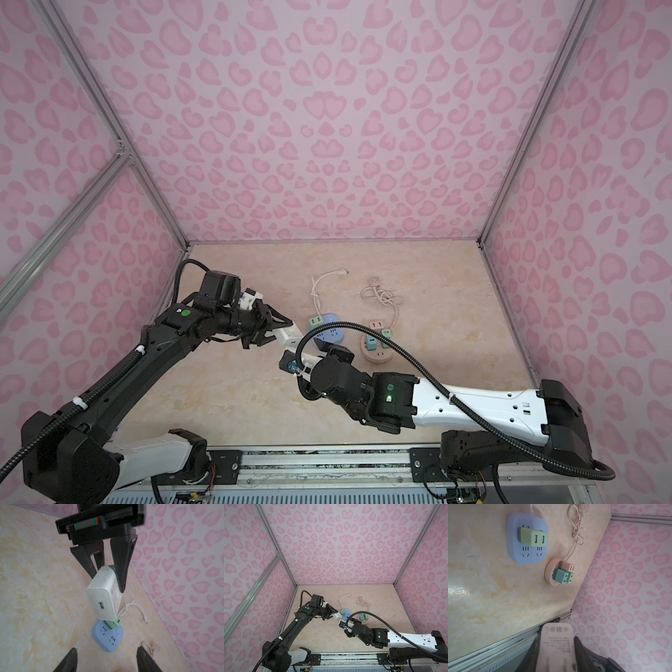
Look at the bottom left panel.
**Measure the gap from the fingertips to the white plug at 103,598. Give it in centimetres.**
5.5 centimeters.

